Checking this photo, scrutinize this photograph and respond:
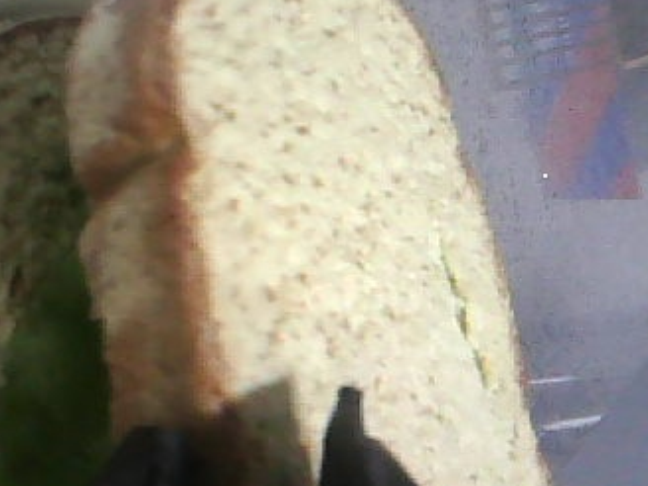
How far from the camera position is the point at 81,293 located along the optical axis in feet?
0.525

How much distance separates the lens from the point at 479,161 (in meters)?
0.398

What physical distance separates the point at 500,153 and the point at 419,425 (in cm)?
27.2

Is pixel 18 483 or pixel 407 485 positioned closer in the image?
pixel 407 485

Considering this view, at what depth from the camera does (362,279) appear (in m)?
0.159

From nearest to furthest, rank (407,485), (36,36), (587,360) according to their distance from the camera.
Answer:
(407,485)
(36,36)
(587,360)

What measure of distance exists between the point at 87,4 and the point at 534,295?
0.286 metres

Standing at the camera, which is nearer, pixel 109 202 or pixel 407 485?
pixel 407 485

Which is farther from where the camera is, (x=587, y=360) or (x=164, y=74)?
(x=587, y=360)

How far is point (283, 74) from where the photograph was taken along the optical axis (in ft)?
0.491

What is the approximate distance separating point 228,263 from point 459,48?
295mm

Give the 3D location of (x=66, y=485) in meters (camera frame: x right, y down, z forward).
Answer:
(-0.041, 0.038, 0.150)

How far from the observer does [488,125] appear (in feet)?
1.363

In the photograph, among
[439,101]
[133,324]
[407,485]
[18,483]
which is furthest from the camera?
[439,101]

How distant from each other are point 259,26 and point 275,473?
6.7cm

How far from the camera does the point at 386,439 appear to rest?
156 mm

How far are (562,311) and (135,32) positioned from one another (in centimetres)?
36.0

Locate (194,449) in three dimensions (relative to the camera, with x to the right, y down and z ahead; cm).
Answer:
(-1.6, 2.6, 12.0)

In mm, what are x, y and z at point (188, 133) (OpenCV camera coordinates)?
(-18, -14, 126)

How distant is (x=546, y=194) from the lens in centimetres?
46.5

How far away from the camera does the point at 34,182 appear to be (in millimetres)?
159

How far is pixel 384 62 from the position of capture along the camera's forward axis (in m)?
0.180

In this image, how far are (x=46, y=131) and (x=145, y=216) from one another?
0.049 m
